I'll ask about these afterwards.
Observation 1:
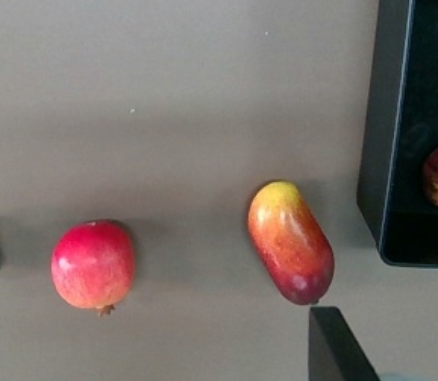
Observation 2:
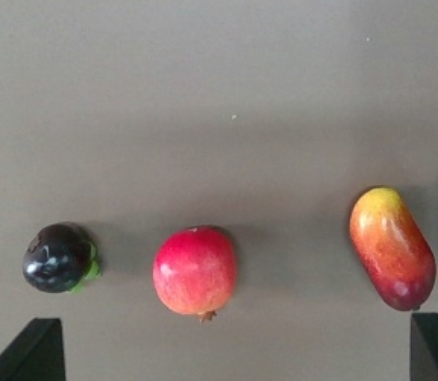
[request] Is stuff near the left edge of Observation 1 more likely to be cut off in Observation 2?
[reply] no
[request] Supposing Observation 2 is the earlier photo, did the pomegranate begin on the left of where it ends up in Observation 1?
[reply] no
